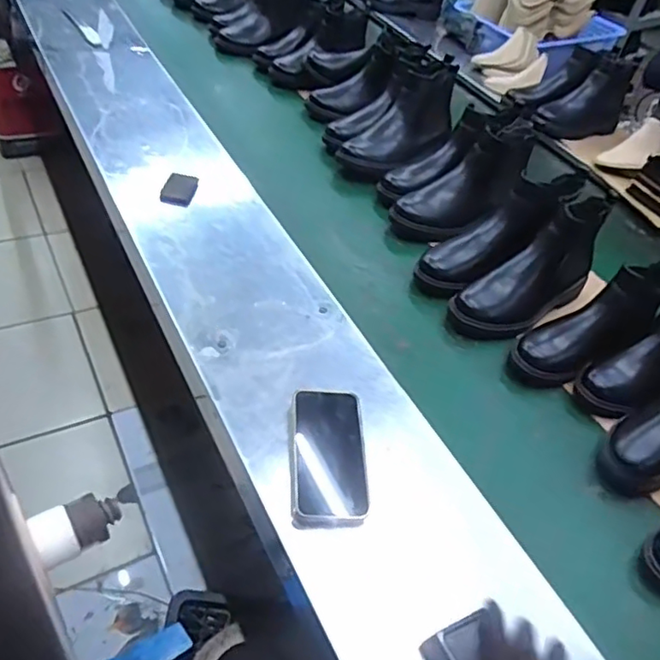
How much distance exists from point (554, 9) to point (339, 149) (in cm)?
94.1

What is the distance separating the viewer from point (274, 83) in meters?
1.403

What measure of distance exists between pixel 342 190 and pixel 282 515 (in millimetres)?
696

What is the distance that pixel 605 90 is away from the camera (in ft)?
4.462

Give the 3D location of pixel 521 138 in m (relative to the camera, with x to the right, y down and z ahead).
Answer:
(0.325, -0.325, 1.016)

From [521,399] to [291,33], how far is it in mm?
1124

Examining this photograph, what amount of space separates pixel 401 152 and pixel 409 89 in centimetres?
12.1

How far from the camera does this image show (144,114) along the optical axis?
1.202 meters

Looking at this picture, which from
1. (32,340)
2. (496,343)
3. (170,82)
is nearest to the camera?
(496,343)

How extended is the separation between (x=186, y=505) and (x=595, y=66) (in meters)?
1.363

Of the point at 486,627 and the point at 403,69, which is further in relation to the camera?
the point at 403,69

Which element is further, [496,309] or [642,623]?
[496,309]

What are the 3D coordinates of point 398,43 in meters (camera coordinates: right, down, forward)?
(0.148, -0.615, 1.280)

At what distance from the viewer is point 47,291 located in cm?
184.8

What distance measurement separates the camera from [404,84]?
118.7cm

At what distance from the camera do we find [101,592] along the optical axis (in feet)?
4.094

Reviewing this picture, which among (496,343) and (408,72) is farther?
(408,72)

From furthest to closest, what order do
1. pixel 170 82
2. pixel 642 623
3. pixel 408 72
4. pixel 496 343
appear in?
pixel 170 82
pixel 408 72
pixel 496 343
pixel 642 623

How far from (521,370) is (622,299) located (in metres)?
0.166

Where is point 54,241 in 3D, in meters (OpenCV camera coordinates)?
(-0.930, -0.298, 2.012)

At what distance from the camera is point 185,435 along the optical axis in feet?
4.879

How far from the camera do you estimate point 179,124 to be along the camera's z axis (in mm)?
1182

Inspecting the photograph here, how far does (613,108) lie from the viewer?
1.384 m
